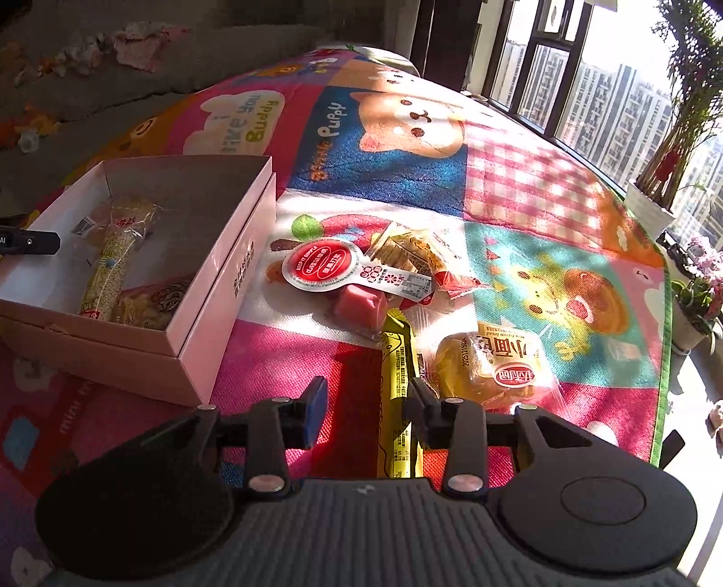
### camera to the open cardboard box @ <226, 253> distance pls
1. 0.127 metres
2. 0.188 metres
2

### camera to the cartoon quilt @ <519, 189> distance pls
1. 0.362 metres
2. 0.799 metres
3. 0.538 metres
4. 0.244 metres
1

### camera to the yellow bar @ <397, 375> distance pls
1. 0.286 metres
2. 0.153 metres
2

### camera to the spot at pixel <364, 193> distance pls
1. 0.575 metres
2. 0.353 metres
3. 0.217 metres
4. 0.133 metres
2

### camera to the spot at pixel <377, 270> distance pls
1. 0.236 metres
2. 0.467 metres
1

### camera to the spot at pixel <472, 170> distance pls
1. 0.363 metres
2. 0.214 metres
1

